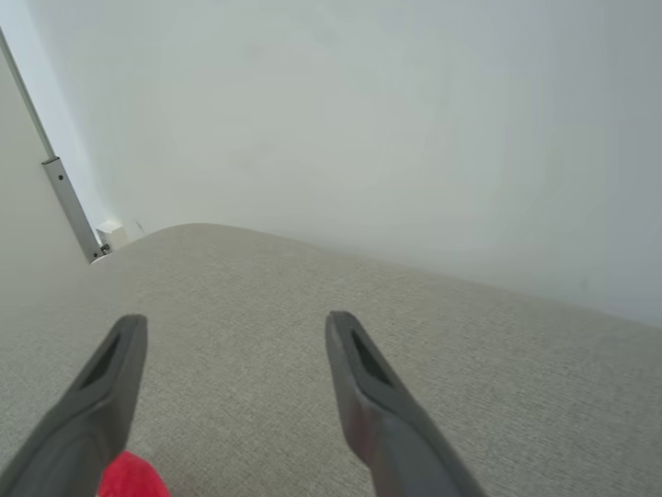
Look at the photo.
the spot at pixel (63, 364) observed depth (cm) = 31.9
the spot at pixel (509, 457) observed depth (cm) = 20.9
depth reading for the spot at pixel (609, 410) (cm) = 23.4
range to the spot at pixel (582, 449) (cm) = 21.2
